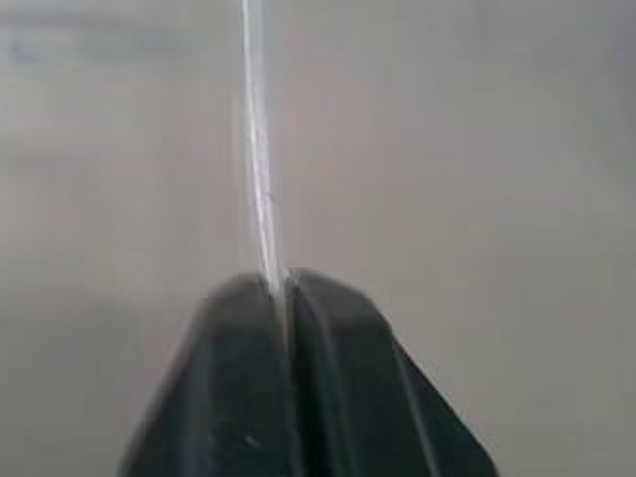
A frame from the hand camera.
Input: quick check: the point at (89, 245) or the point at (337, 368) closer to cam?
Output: the point at (337, 368)
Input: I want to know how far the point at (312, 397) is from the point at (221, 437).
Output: about 11 millimeters
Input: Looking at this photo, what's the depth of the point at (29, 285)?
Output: about 113 millimeters
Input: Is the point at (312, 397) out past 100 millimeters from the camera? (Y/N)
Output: N
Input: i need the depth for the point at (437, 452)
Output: about 64 millimeters
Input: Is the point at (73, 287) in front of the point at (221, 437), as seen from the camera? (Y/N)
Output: N
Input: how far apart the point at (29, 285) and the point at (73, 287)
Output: about 7 millimeters
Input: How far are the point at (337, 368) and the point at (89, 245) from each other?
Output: about 62 millimeters
